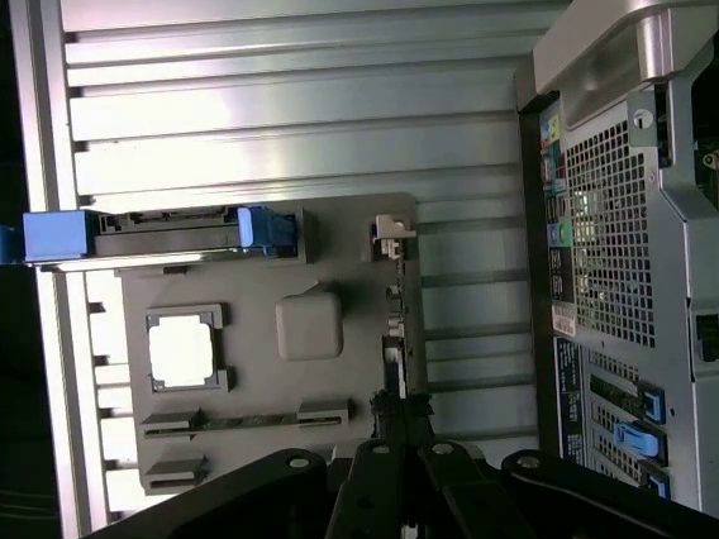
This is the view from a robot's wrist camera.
The 3D distance between the gpu seen at (399, 325) and the spot at (329, 330) comes to 7.2cm.
Comparing the spot at (181, 51) and the gpu seen at (399, 325), the more distant object is the spot at (181, 51).
The distance separating the spot at (301, 405) and the spot at (587, 371) is roughly 20.6cm.
From the lens, the spot at (301, 405) is about 36.5cm away.
The segment joining the spot at (129, 381) and the spot at (181, 51) has a length of 25.0cm.
In camera coordinates, the spot at (237, 95) has a depth of 36.9cm.
